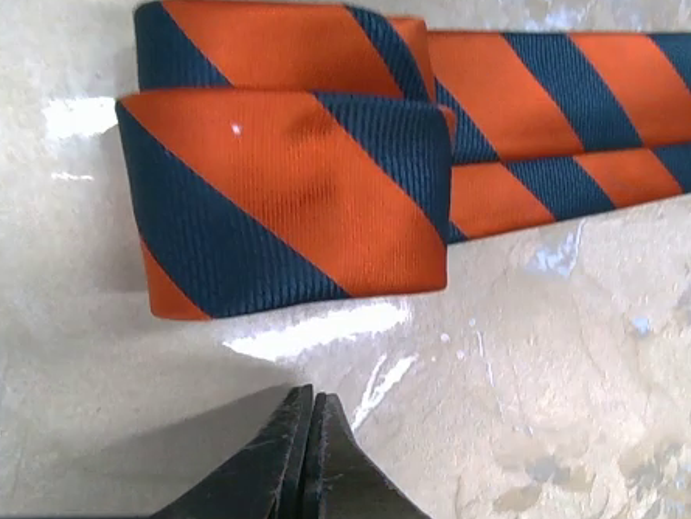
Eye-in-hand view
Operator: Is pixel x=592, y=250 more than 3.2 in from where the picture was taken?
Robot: Yes
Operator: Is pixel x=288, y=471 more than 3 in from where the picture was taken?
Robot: Yes
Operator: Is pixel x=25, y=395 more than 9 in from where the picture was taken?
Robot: No
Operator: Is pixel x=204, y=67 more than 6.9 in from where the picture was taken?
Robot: No
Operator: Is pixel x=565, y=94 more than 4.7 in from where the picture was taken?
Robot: Yes
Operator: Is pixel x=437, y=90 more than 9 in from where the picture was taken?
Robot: No
